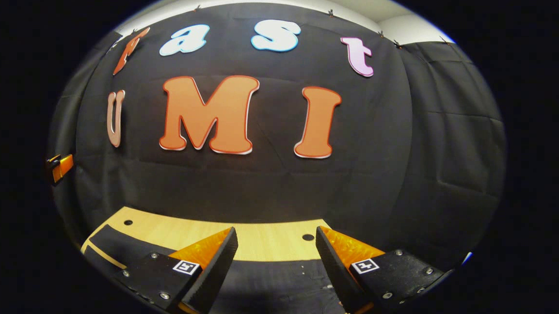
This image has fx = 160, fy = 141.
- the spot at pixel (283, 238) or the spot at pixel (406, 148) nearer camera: The spot at pixel (283, 238)
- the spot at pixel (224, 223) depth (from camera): 0.64 metres
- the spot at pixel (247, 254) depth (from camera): 0.45 metres
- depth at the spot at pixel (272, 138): 0.57 metres
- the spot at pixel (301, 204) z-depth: 0.68 metres
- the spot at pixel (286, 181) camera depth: 0.63 metres
